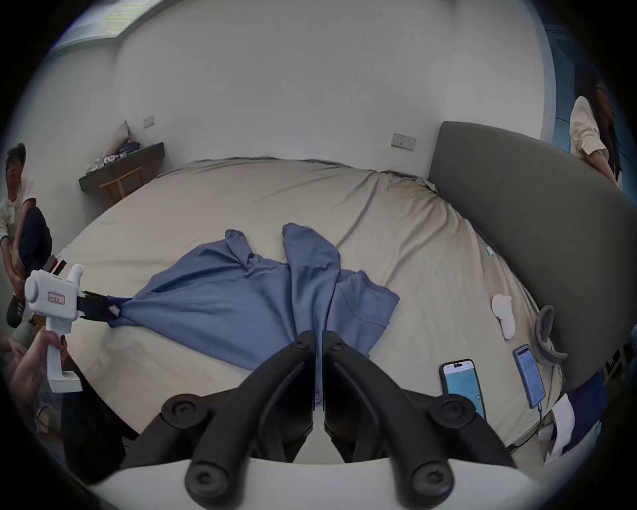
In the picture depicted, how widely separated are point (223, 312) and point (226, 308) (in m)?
0.011

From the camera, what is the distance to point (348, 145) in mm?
1163

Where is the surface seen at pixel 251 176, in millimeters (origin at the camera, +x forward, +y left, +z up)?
(899, 351, 416)

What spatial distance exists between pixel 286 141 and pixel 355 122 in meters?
0.496

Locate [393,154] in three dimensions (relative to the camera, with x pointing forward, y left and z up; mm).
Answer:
(1158, -538, 716)

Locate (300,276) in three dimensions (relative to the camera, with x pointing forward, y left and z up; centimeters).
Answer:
(35.8, 3.4, -4.0)

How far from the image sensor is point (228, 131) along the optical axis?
3.696 ft

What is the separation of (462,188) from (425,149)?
0.502 m

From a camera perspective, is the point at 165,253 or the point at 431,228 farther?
the point at 431,228

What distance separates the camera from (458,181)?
816mm

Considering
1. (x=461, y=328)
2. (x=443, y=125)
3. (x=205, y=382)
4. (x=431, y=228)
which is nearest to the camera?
(x=205, y=382)

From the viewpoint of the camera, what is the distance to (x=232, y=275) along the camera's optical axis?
362mm

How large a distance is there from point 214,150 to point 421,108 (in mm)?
1575

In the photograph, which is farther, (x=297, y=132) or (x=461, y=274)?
(x=297, y=132)

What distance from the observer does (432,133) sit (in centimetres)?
100.3

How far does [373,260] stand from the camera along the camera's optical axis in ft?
1.466

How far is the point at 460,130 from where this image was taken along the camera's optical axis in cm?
72.8

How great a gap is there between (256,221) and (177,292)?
0.309 m

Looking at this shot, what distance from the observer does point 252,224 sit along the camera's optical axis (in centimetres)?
53.0

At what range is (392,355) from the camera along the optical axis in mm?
270

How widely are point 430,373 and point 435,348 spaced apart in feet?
0.173

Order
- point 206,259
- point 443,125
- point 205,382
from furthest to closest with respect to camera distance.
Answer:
point 443,125
point 206,259
point 205,382

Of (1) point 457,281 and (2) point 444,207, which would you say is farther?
(2) point 444,207
